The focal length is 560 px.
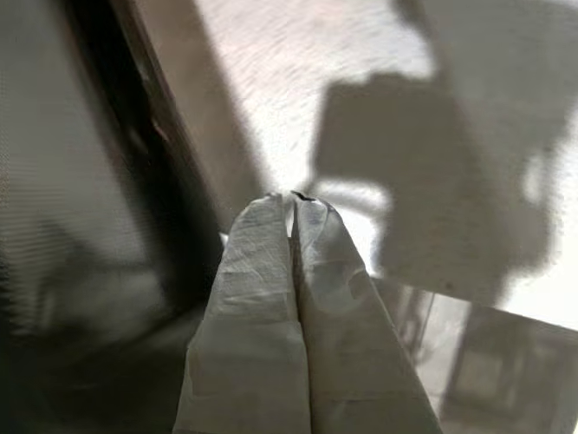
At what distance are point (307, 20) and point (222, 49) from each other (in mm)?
59

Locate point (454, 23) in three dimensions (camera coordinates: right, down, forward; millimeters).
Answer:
(98, -115, 350)

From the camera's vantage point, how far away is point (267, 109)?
376 millimetres

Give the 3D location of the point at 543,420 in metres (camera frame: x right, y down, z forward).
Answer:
(0.165, 0.133, 0.374)

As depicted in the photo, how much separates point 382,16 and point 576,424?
0.941 feet

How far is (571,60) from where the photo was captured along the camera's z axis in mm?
342

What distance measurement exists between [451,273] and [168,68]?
0.233m

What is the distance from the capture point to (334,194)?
0.374m

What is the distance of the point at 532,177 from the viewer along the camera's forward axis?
352mm

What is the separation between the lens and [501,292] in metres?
0.365

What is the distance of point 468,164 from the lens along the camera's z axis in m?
0.358

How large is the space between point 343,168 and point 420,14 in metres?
0.103

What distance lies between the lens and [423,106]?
0.359m

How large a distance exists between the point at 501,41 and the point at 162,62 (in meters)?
0.215

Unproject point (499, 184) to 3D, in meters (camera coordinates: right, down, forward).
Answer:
(0.127, -0.019, 0.356)

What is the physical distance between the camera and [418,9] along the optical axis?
35.3 cm

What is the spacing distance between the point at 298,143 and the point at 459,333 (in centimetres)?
16.3

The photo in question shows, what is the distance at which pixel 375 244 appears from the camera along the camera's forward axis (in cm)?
37.3
